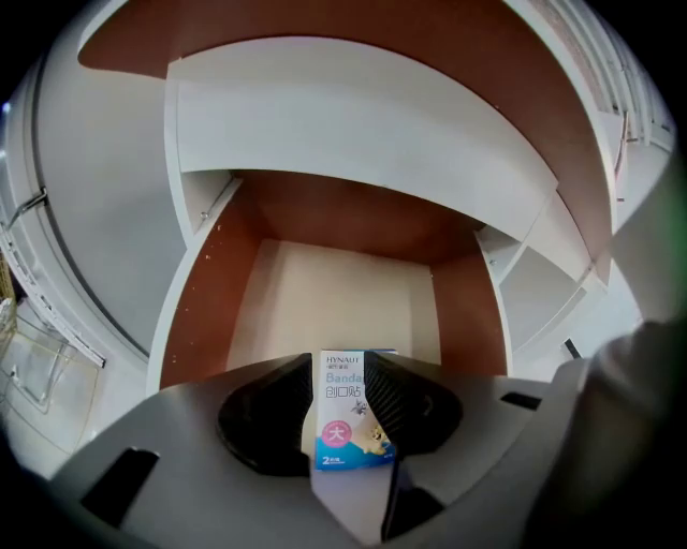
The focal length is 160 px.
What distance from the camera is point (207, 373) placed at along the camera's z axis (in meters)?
0.112

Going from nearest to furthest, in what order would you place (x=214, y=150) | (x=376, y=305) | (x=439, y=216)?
(x=214, y=150)
(x=439, y=216)
(x=376, y=305)

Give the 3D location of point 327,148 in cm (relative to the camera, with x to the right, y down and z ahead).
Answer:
(-0.6, -6.1, 6.7)

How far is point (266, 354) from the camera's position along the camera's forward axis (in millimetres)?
160

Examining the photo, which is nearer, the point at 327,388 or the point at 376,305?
the point at 327,388

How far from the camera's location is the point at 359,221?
0.179 meters

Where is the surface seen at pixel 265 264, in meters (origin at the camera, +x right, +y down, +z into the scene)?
(-0.100, -0.013, 0.203)

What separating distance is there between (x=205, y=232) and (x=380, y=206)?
16.2cm

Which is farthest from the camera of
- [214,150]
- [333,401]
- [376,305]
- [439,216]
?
[376,305]

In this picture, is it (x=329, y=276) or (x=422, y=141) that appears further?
(x=329, y=276)

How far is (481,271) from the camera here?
0.151 m

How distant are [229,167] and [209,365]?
0.166m

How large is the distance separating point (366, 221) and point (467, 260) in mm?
137

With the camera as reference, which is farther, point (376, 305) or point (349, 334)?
point (376, 305)

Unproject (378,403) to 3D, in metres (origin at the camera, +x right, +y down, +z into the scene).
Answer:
(0.022, 0.077, 0.079)

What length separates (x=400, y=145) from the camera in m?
0.066

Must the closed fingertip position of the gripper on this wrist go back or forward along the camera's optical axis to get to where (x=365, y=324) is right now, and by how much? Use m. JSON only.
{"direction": "forward", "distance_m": 0.083}

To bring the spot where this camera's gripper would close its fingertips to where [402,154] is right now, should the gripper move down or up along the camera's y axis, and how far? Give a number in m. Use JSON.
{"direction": "up", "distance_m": 0.115}

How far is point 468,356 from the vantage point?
14.9cm

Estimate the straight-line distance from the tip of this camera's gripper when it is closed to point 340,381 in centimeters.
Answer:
6.9

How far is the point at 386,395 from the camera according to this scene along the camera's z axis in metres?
0.072

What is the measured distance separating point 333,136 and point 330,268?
0.536 ft

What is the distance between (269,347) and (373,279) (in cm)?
15.5

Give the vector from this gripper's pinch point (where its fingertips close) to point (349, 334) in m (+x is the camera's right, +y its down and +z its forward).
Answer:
(0.002, 0.018, 0.076)

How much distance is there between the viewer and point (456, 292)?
0.187 m

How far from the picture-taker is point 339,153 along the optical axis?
0.227 feet

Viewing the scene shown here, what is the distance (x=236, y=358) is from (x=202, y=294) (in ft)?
0.289
